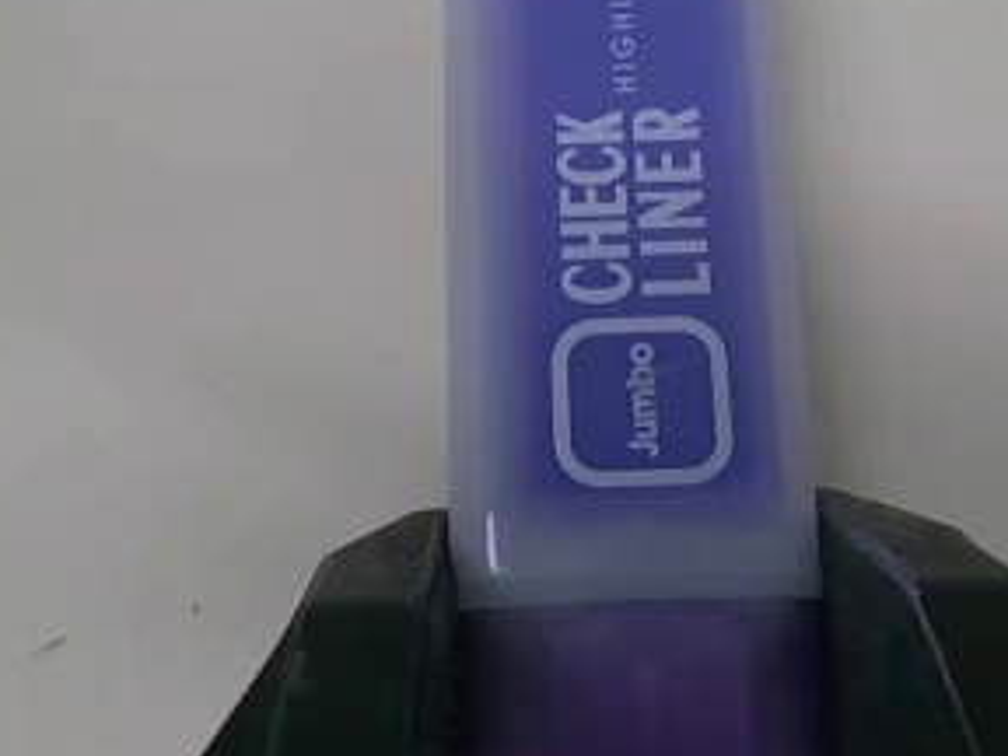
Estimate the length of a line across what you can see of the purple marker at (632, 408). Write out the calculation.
Physical span ≈ 2.3 cm
Endpoints: (454, 418), (803, 399)
Span in pixels = √((803 − 454)² + (418 − 399)²) = 350 px
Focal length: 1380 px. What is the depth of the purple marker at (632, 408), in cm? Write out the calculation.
Depth = focal length × physical span / span in pixels = 1380 × 2.3 / 350 = 9.1 cm
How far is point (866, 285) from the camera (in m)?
0.11
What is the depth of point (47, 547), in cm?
10.7
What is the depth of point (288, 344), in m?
0.11
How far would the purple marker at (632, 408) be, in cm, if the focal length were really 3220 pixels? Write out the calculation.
Depth = focal length × physical span / span in pixels = 3220 × 2.3 / 350 = 21.2 cm
